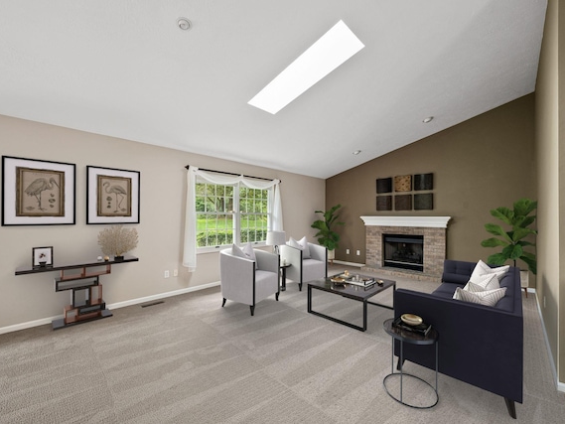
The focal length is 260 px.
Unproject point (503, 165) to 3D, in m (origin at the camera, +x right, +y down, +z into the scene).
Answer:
(4.23, -0.89, 4.91)

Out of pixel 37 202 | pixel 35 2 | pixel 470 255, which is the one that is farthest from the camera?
pixel 470 255

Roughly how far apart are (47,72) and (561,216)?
4644 millimetres

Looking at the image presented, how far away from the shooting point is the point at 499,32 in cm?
290

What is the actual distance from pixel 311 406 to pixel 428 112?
478cm

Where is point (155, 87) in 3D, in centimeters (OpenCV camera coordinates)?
(-141, -138, 293)

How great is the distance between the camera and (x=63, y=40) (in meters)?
2.24

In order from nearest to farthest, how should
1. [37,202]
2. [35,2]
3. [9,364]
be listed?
[35,2], [9,364], [37,202]

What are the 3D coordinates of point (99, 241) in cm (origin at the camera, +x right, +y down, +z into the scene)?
(-250, 41, 363)

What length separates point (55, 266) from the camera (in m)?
3.26

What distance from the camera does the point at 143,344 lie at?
2.82m

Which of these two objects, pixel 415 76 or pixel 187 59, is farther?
pixel 415 76

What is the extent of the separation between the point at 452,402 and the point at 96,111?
14.9 ft

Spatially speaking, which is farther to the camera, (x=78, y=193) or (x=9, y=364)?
(x=78, y=193)

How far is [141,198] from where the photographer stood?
412cm

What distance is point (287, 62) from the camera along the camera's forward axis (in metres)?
2.78

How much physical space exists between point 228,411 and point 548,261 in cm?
344

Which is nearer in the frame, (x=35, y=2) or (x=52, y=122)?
(x=35, y=2)

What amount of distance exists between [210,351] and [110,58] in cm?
298

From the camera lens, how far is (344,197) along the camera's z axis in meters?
7.24

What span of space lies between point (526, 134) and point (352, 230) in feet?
13.2

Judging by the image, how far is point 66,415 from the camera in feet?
6.05

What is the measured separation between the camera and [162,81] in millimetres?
2858
